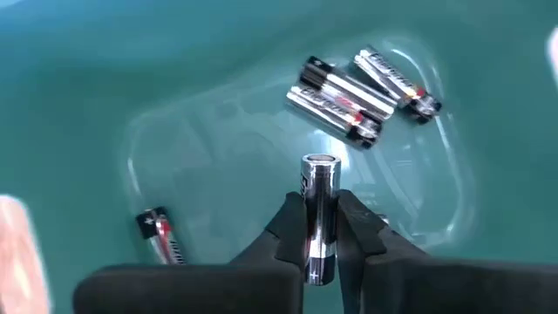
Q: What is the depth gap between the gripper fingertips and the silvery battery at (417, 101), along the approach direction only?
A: about 46 millimeters
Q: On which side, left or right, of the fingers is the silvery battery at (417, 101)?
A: right
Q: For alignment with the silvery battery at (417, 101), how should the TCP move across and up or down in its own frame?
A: 56 millimeters right / 34 millimeters up
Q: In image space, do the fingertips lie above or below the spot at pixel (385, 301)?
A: above
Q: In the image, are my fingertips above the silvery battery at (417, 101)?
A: no
